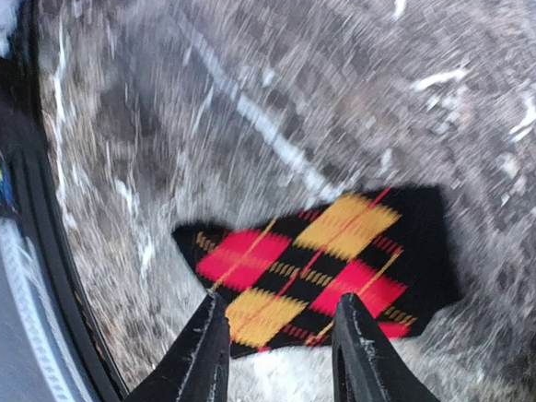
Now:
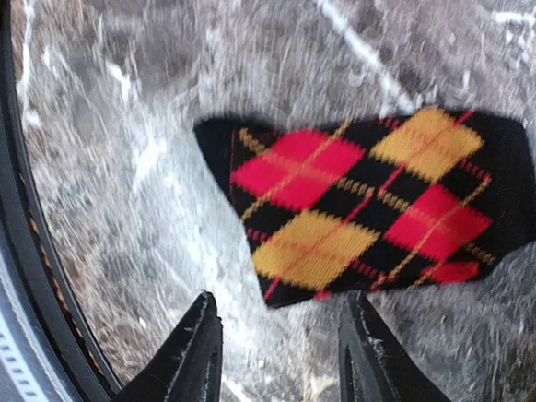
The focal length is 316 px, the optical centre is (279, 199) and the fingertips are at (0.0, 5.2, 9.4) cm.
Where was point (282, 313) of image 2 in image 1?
[249, 363]
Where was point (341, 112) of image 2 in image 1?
[275, 209]
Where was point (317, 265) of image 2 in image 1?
[257, 328]
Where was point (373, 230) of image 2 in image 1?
[301, 300]
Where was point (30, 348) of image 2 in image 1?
[77, 387]
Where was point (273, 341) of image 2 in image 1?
[246, 385]
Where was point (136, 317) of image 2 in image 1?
[150, 364]
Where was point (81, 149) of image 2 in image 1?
[104, 244]
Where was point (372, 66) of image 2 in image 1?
[297, 167]
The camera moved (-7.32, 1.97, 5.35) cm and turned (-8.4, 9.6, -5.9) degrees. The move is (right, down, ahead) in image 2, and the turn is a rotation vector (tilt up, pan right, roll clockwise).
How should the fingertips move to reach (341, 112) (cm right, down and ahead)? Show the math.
Same point in image 1: (275, 209)
Lens distortion: small
Corrected for the turn = (275, 209) rotated by (8.4, -9.6, 5.9) degrees = (223, 159)
Disparity in x = 223 - 341 = -118 px
Pixels from centre = 223 - 279 = -56 px
Depth = (focal length * move right - pixels from centre * move ahead) / disparity = (316 * (-7.32) - (-56) * 5.35) / (-118) = (-2313.12 - (-299.6)) / (-118) = -2013.52 / (-118) = 17.1 cm
Right of the camera ~ 3.5 cm
Down from the camera ~ -4.8 cm
Offset = (right, down, depth) - fingertips = (3.5, -4.8, 17.1) - (0.0, 5.2, 9.4) = (3.5, -10.0, 7.7) cm
Would closing now pinch that exact spot? no
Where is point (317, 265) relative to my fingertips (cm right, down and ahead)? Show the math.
Same point in image 1: (257, 328)
Lens distortion: small
Corrected for the turn = (257, 328) rotated by (8.4, -9.6, 5.9) degrees = (194, 274)
Disparity in x = 194 - 317 = -123 px
Pixels from centre = 194 - 279 = -85 px
Depth = (focal length * move right - pixels from centre * move ahead) / disparity = (316 * (-7.32) - (-85) * 5.35) / (-123) = (-2313.12 - (-454.75)) / (-123) = -1858.37 / (-123) = 15.1 cm
Right of the camera = (x - centre x) * depth / focal length = (317 - 279) * 15.1 / 316 = 1.8 cm
Down from the camera = (y - centre y) * depth / focal length = (265 - 199) * 15.1 / 316 = 3.2 cm
Offset = (right, down, depth) - fingertips = (1.8, 3.2, 15.1) - (0.0, 5.2, 9.4) = (1.8, -2.0, 5.7) cm
Would closing now pinch that exact spot? no
